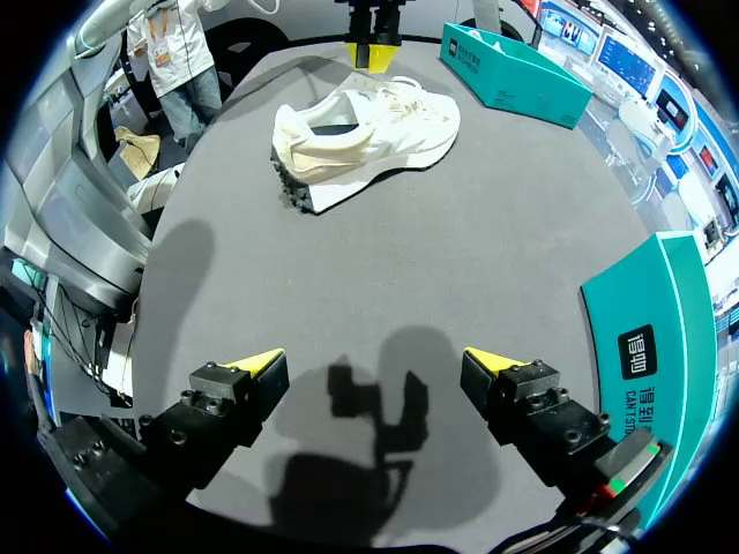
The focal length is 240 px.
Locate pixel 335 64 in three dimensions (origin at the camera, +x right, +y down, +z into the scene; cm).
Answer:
(-11.0, -56.8, 50.9)

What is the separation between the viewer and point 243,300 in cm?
23.3

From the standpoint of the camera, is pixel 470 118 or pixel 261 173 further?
pixel 470 118

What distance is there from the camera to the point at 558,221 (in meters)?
0.28

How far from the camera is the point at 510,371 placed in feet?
0.24

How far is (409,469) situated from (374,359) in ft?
0.38

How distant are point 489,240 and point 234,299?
295 millimetres

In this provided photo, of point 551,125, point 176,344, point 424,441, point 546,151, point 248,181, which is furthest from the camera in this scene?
point 551,125

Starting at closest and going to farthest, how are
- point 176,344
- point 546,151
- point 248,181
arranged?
point 176,344 → point 248,181 → point 546,151

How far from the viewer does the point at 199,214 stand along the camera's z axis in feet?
0.93

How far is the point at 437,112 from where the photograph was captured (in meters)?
0.28

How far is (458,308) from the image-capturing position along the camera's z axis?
0.23m

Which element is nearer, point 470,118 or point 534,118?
point 470,118

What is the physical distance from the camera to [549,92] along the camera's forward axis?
33.7 centimetres

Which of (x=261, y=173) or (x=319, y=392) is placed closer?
(x=319, y=392)

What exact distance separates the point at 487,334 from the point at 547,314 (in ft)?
0.28

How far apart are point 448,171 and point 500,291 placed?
17.8 centimetres

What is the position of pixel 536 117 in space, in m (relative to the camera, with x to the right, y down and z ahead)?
(0.386, -0.355, 0.408)

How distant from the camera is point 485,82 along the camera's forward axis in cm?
37.8

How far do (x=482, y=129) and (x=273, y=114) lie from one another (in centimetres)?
39.9

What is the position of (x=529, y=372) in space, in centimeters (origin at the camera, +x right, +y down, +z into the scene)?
(5.5, 3.8, 6.8)

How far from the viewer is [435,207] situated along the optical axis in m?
0.28

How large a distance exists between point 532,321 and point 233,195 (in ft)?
1.35
